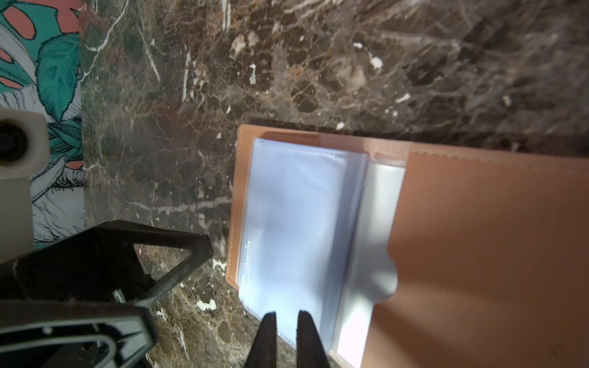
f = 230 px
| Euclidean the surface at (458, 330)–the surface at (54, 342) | 0.139 m |
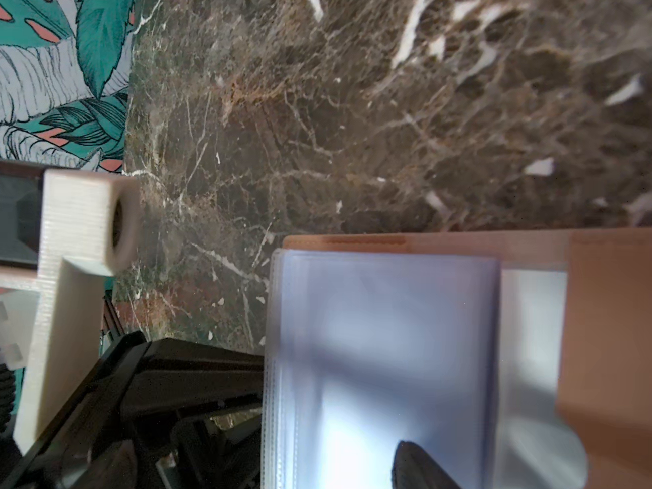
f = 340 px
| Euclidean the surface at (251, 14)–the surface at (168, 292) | 0.223 m |
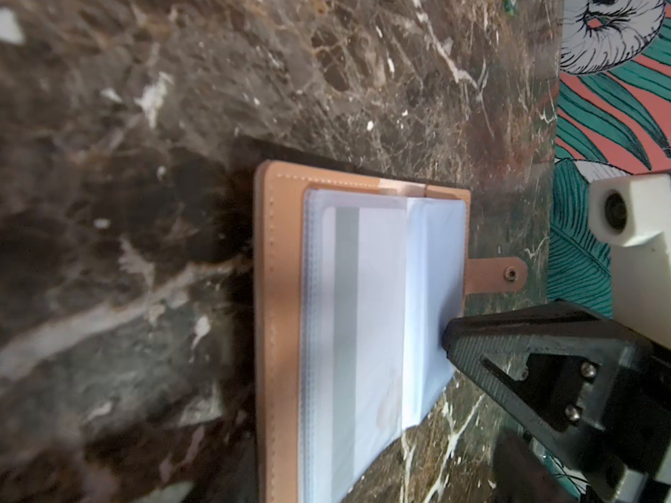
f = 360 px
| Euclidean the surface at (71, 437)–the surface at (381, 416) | 0.097 m |
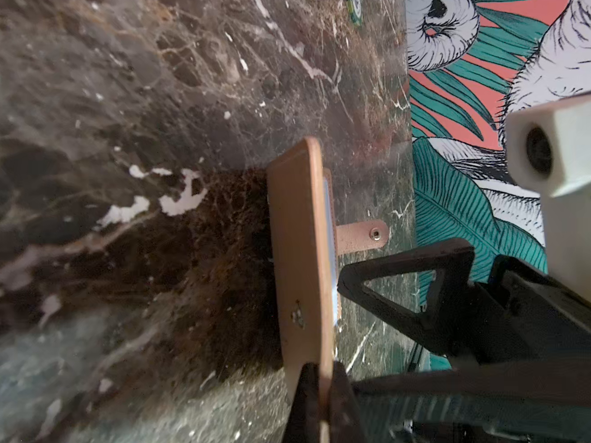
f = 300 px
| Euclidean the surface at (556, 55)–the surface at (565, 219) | 0.621 m |
